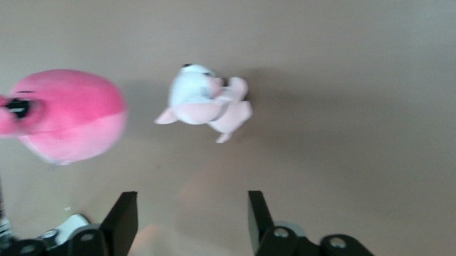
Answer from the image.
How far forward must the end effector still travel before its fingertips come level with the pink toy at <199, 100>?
370 millimeters.

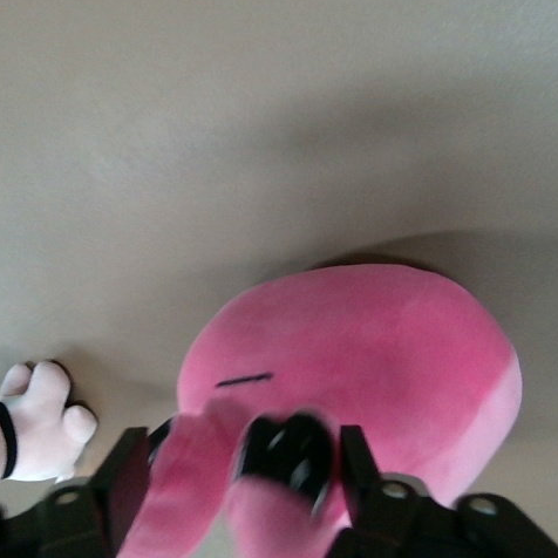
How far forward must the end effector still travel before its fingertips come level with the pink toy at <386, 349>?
25 millimeters.

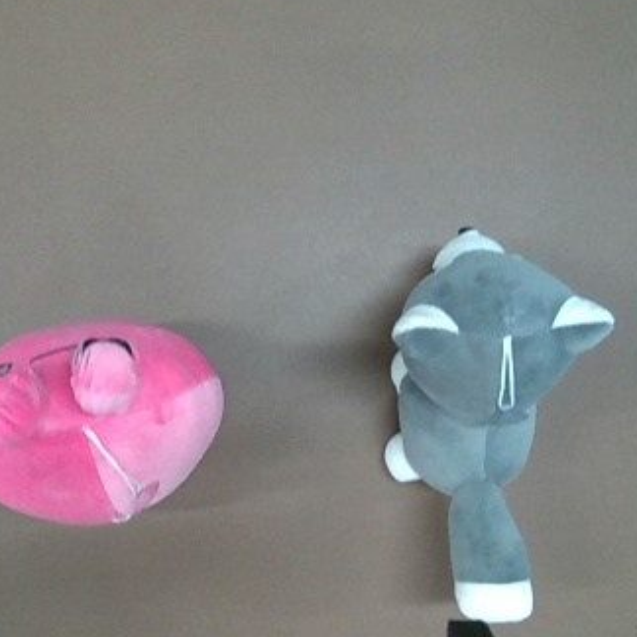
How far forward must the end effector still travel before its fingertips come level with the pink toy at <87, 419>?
313 millimeters.

